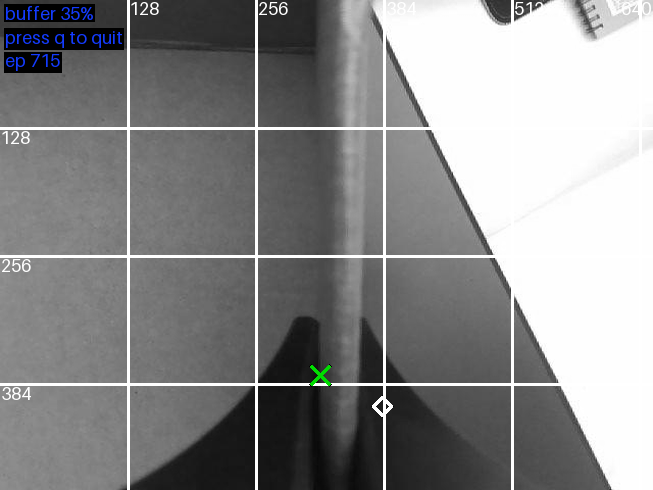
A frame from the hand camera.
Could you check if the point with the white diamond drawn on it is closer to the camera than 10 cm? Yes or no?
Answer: yes
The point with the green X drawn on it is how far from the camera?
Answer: 8.9 cm
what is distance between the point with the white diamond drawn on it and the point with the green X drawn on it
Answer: 1.3 cm
